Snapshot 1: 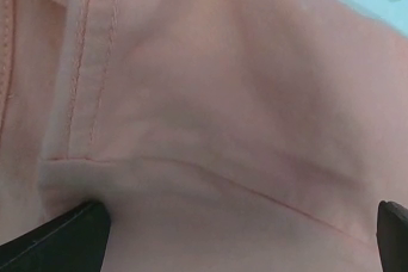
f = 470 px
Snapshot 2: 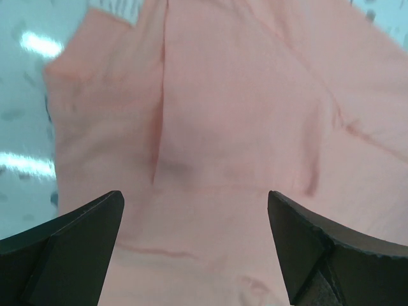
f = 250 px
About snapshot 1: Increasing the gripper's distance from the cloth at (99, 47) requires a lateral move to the right.
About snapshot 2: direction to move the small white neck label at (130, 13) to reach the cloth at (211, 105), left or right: right
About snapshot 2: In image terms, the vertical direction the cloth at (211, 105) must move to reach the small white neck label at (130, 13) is up.
